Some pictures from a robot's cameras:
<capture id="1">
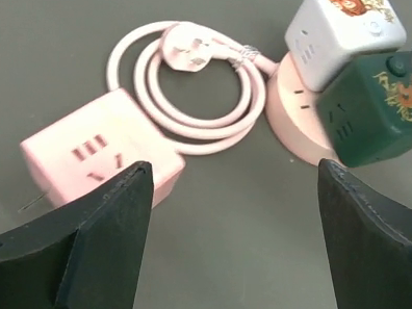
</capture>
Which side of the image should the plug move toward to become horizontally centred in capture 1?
left

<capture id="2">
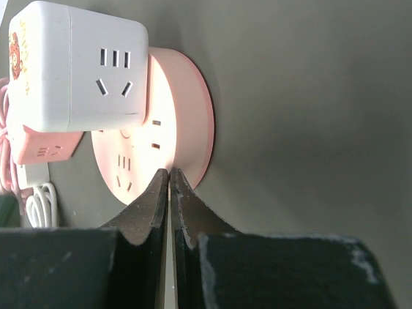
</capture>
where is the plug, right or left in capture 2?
left

